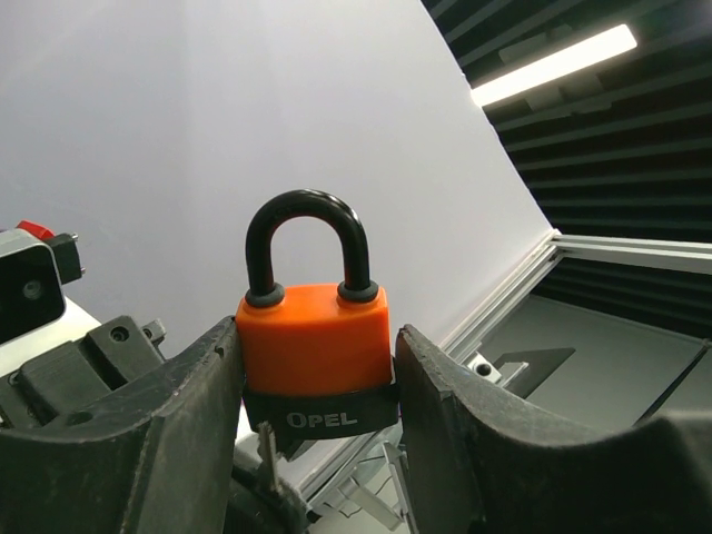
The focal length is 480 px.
Let me check the distance from the spot at pixel (158, 139) to the spot at pixel (238, 115).
[A] 4 centimeters
[B] 7 centimeters
[C] 2 centimeters
[D] 13 centimeters
[D] 13 centimeters
The spot at pixel (649, 244) is how far from the camera?
[A] 122 centimeters
[B] 73 centimeters
[B] 73 centimeters
I want to know how far the spot at pixel (663, 166) is from the camera.
[A] 51 centimeters
[B] 237 centimeters
[C] 110 centimeters
[B] 237 centimeters
If you stretched a string from the spot at pixel (663, 166) straight to the spot at pixel (572, 510), how long would it be?
[A] 87 centimeters
[B] 499 centimeters
[C] 278 centimeters
[D] 155 centimeters
[C] 278 centimeters
Which one is closer to the lens, the spot at pixel (158, 139) or the spot at pixel (110, 475), in this image?
[A] the spot at pixel (110, 475)
[B] the spot at pixel (158, 139)
[A] the spot at pixel (110, 475)
